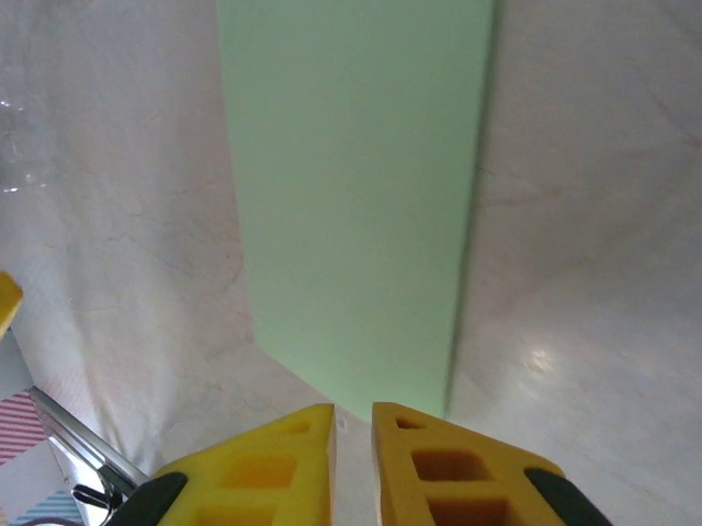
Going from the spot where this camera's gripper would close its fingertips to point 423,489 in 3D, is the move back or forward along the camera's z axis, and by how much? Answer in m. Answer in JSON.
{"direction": "back", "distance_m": 0.034}

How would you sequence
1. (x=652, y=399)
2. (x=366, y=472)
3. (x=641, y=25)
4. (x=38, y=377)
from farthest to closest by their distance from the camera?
(x=38, y=377)
(x=366, y=472)
(x=652, y=399)
(x=641, y=25)

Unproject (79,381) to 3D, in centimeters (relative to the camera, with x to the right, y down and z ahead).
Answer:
(-25.8, 11.4, 41.3)

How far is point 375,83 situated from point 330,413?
0.291 feet

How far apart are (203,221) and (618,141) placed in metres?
0.16

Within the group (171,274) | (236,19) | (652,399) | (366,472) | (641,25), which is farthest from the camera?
(171,274)

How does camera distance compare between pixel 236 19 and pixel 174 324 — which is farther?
pixel 174 324

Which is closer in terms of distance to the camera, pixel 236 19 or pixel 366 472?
pixel 236 19

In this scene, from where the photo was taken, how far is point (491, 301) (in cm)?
12.2

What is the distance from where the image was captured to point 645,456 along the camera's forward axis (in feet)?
0.36

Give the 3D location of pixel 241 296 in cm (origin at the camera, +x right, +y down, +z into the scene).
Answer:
(-4.7, 1.5, 19.6)

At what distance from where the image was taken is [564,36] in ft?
0.30

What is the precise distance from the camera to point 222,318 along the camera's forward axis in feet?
0.70

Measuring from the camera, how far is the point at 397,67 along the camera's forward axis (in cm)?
11.5

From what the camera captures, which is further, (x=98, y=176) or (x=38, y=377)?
(x=38, y=377)

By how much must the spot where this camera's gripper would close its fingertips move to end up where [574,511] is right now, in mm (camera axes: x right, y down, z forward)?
(27, -4, -40)

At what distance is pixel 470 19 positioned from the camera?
0.330 ft

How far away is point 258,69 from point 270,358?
0.12 meters

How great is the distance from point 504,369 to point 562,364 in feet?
0.06

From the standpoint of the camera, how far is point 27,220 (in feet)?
1.13

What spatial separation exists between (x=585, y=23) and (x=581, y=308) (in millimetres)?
65

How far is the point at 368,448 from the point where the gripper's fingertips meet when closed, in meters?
0.10

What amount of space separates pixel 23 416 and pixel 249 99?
65.5 cm

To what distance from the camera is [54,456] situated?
2.042ft

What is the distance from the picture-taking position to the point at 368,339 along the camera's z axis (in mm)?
157

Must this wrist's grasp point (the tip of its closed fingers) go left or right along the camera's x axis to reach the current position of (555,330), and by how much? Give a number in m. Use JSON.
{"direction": "right", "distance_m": 0.054}

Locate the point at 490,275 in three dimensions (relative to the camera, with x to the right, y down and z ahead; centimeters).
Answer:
(4.0, 0.3, 11.9)
